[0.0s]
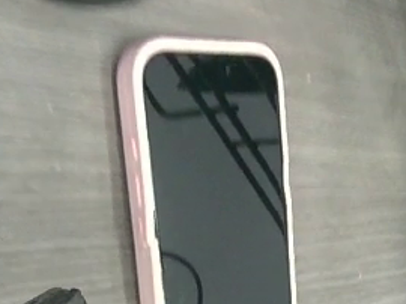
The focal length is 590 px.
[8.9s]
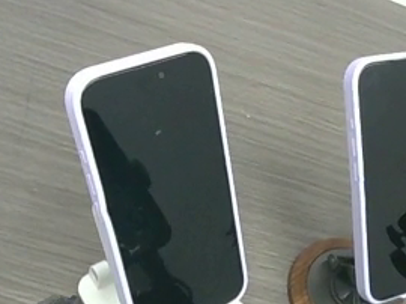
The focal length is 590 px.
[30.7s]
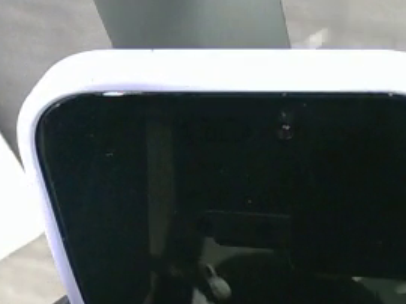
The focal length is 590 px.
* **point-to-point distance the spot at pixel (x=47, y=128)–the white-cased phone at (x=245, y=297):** 5 cm
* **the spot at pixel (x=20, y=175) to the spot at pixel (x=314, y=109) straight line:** 26 cm
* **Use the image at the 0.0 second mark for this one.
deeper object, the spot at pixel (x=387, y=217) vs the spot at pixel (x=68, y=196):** the spot at pixel (x=387, y=217)
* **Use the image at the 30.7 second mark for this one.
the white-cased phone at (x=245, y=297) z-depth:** 12 cm
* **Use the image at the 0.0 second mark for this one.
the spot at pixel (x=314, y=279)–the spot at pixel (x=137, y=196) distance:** 12 cm
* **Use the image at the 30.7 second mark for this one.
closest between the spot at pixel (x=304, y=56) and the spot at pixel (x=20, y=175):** the spot at pixel (x=304, y=56)
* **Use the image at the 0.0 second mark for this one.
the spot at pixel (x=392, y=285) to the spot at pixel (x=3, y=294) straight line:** 24 cm
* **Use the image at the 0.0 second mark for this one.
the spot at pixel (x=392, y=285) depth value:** 34 cm
